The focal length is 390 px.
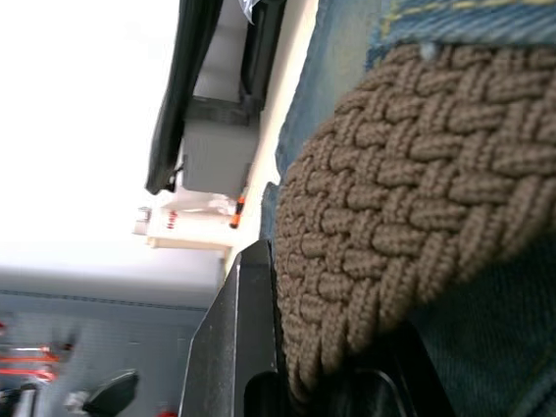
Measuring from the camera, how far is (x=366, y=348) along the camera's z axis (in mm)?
54

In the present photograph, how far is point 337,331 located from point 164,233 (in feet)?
2.469

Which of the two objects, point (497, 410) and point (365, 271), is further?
point (497, 410)

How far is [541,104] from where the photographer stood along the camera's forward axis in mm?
54

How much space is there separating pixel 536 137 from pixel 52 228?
1039mm

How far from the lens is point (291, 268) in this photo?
0.064 metres

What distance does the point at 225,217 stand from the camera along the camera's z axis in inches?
31.42

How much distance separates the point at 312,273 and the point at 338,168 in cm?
1.7

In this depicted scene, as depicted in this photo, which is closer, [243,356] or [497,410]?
[243,356]

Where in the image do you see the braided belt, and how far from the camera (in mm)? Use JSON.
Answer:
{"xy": [420, 179], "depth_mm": 55}

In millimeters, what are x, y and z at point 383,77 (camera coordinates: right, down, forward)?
(17, -21, 63)

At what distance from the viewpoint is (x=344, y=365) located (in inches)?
2.25

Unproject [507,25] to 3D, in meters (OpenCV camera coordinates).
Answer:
(0.034, -0.027, 0.057)

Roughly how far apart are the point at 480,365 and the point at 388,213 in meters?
0.049

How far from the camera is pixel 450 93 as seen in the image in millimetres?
57

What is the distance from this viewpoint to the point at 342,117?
2.60 inches

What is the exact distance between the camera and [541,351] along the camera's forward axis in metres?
0.071
